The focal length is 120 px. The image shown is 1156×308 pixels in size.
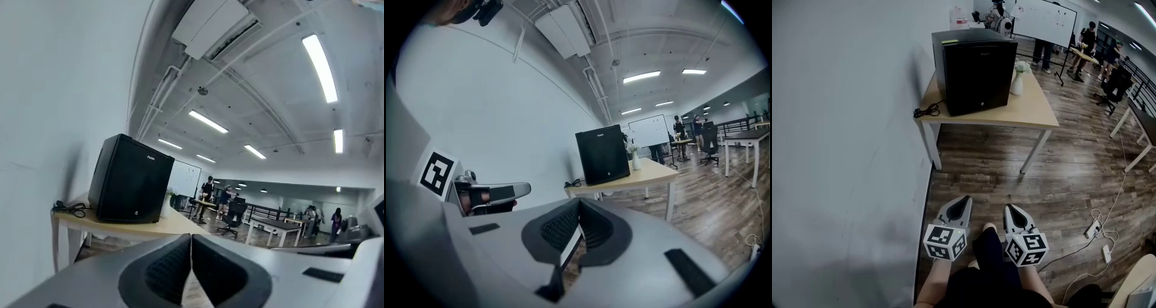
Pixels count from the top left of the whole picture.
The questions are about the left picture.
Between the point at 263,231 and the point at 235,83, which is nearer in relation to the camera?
the point at 235,83

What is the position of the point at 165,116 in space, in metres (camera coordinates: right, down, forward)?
(-1.106, -1.581, 5.121)

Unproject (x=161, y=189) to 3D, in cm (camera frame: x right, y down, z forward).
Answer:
(-21.0, 24.0, 82.3)

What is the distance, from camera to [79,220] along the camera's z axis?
1.491ft

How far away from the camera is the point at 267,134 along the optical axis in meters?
4.37

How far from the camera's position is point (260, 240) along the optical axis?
302.1cm

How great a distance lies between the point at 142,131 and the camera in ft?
15.62

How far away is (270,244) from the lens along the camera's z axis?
2695 millimetres

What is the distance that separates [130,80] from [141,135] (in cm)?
383.7

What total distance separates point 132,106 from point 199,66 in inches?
70.14

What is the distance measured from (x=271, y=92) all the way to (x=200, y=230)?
3.17 m

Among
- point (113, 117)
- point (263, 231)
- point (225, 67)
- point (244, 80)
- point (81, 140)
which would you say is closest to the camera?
point (81, 140)

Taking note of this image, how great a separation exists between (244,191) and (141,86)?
19.008 ft

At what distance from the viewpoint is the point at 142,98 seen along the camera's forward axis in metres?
3.93

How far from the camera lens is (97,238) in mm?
1311

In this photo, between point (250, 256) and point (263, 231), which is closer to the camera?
point (250, 256)

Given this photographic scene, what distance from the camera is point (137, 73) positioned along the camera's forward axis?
5.901ft

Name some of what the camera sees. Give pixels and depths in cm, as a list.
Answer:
- fridge (129, 179): 64.3 cm
